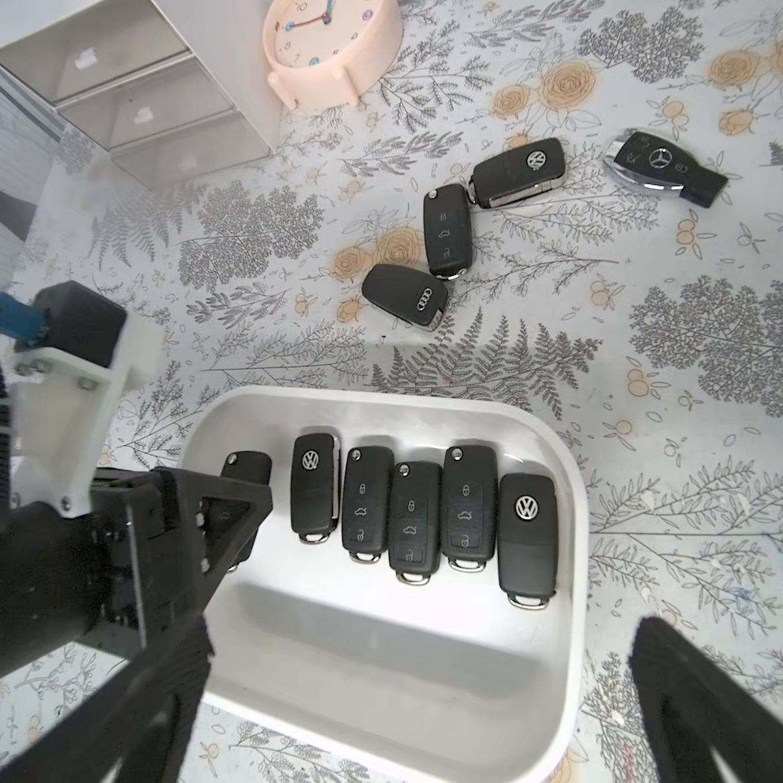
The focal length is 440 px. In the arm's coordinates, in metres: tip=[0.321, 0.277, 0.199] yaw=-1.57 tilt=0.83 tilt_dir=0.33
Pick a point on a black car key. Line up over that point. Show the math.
Black car key: pixel (527, 493)
Going straight down, the gripper lands at: (520, 583)
Offset right in the image ≈ 0.006 m
Offset up in the image ≈ 0.045 m
Image right, in the arm's axes = (cos(yaw), sin(yaw)) = (cos(-1.57), sin(-1.57)) = (0.001, -1.000)
Image up, in the arm's axes = (-sin(yaw), cos(yaw)) = (1.000, 0.001)
Move = offset right × image right + offset up × image up = 0.006 × (0.001, -1.000) + 0.045 × (1.000, 0.001) = (0.045, -0.006) m
New position = tip + move = (0.321, 0.277) + (0.045, -0.006) = (0.366, 0.271) m
Distance to move = √(0.045² + (-0.006)²) = 0.045 m
Lined up to begin with (within 0.02 m)? 0.045 ≥ 0.02, so no
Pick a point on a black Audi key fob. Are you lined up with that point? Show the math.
Black Audi key fob: pixel (370, 460)
Going straight down, the gripper lands at: (520, 583)
Offset right in the image ≈ -0.093 m
Offset up in the image ≈ 0.067 m
Image right, in the arm's axes = (cos(yaw), sin(yaw)) = (cos(-1.57), sin(-1.57)) = (0.001, -1.000)
Image up, in the arm's axes = (-sin(yaw), cos(yaw)) = (1.000, 0.001)
Move = offset right × image right + offset up × image up = -0.093 × (0.001, -1.000) + 0.067 × (1.000, 0.001) = (0.067, 0.093) m
New position = tip + move = (0.321, 0.277) + (0.067, 0.093) = (0.388, 0.370) m
Distance to move = √(0.067² + 0.093²) = 0.115 m
Lined up (within 0.02 m)? 0.115 ≥ 0.02, so no
